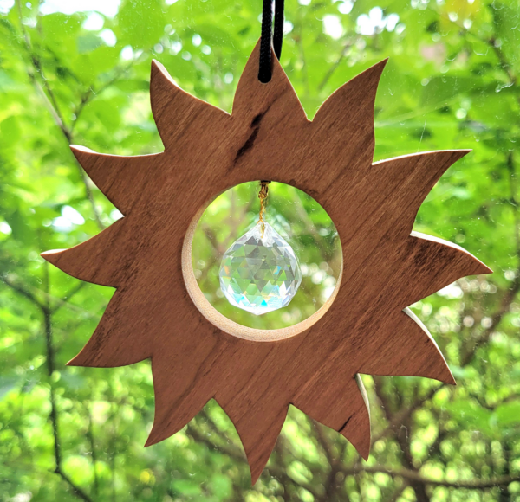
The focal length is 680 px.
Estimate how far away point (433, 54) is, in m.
0.27
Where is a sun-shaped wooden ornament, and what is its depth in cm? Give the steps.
Pixel: (240, 350)
Edge pixels: (46, 253), (490, 270)
Apparent span = √((490 - 46)² + (270 - 253)²) = 444 px
Physical span ≈ 13.9 cm
Depth = focal length · physical span / apparent span = 680 · 13.9 / 444 = 21.3 cm
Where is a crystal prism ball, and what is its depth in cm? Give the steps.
Pixel: (260, 272)
Edge pixels: (255, 314), (266, 223)
Apparent span = √((266 - 255)² + (314 - 223)²) = 92 px
Physical span ≈ 3.0 cm
Depth = focal length · physical span / apparent span = 680 · 3.0 / 92 = 22.2 cm
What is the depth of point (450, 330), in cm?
29.6
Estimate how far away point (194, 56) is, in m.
0.28
